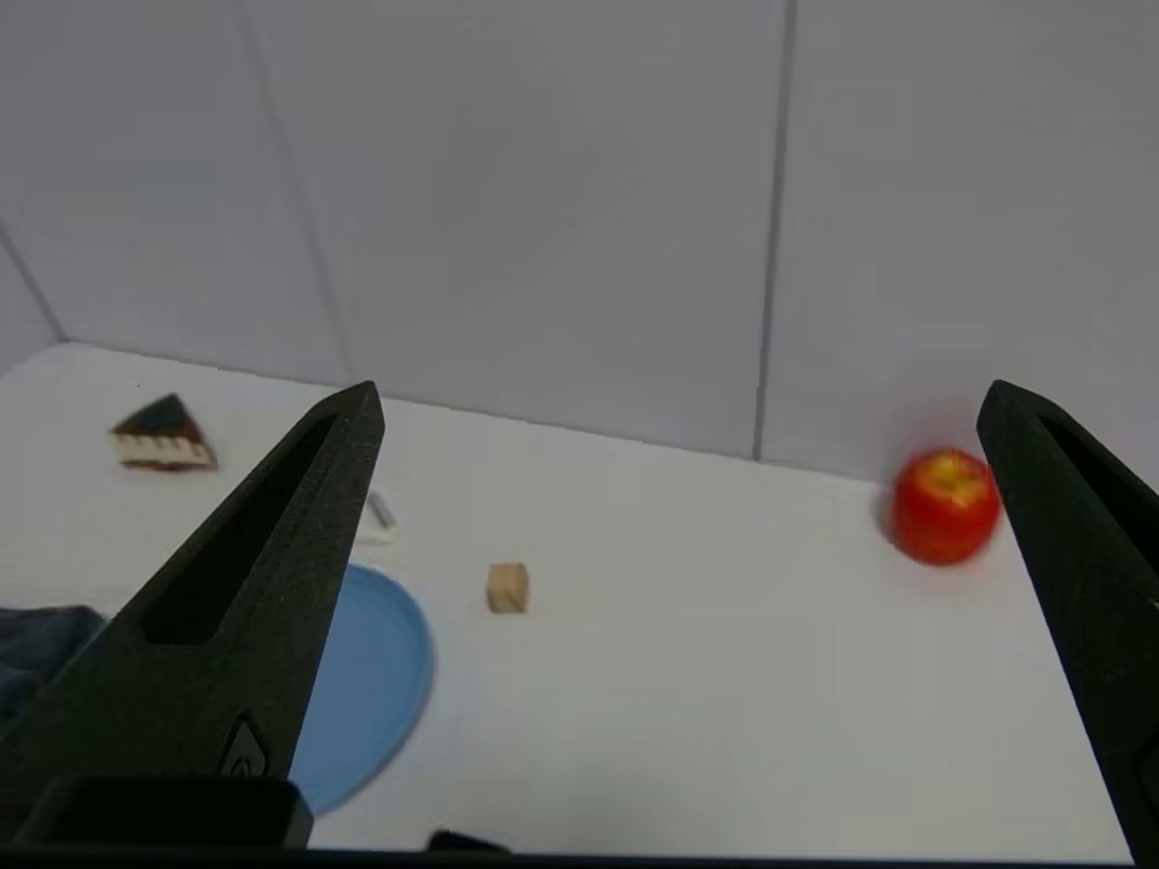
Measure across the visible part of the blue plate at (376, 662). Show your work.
True span ~ 14.7 cm
Edge pixels: (338, 807), (399, 586)
Apparent span = sqrt((399 - 338)**2 + (807 - 586)**2) = 229 px
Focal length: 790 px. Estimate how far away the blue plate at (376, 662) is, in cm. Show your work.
Distance = focal length * true span / apparent span = 790 * 14.7 / 229 = 50.7 cm
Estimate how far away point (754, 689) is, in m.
0.502
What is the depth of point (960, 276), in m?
0.517
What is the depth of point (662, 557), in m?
0.597
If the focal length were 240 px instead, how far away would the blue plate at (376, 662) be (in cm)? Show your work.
Distance = focal length * true span / apparent span = 240 * 14.7 / 229 = 15.4 cm
